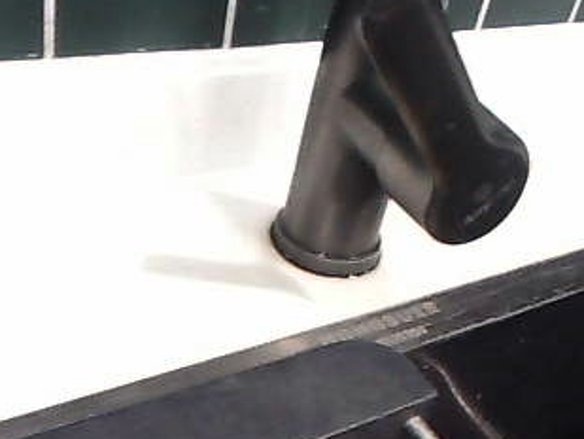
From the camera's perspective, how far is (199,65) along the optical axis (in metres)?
0.36

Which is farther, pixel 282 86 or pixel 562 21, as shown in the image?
pixel 562 21

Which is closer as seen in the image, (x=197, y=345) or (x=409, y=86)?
(x=409, y=86)

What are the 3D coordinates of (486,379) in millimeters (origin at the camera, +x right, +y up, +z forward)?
(85, -69, 364)

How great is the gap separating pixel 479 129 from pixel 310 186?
91mm

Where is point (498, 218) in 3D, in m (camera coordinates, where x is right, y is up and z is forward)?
(0.070, 0.000, 0.290)

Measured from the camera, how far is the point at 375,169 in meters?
0.31

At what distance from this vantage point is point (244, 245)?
0.36 metres

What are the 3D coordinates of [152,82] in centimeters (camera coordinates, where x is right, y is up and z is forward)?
(-5.5, 5.3, 35.0)

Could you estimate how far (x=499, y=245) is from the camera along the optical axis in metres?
0.41

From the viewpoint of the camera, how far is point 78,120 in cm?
34.0

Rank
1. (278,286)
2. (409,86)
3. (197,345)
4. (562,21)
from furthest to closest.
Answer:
(562,21)
(278,286)
(197,345)
(409,86)

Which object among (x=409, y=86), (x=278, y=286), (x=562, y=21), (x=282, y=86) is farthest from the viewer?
(x=562, y=21)

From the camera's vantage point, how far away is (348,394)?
285 millimetres

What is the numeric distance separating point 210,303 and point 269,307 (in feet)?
0.07

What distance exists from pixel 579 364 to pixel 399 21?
249 mm

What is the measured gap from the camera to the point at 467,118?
257 millimetres

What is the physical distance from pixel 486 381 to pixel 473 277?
0.05 metres

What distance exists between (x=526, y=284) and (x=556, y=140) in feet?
0.58

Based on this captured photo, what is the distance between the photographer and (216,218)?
1.206 ft

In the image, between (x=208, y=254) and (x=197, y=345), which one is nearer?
(x=197, y=345)

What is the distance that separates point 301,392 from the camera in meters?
0.28

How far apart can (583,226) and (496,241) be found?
60mm
